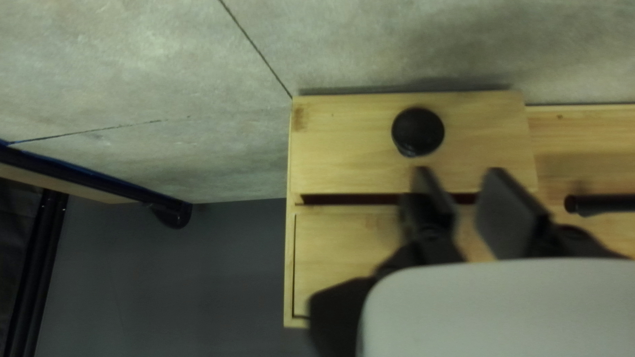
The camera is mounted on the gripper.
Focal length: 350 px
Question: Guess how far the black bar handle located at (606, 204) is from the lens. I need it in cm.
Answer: It's roughly 22.6 cm from the lens.

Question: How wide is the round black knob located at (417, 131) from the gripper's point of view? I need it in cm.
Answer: It measures about 3.3 cm.

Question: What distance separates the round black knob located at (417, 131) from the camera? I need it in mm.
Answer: Depth: 224 mm.

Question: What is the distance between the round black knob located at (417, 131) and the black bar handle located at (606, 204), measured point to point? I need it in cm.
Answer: Around 13.0 cm.

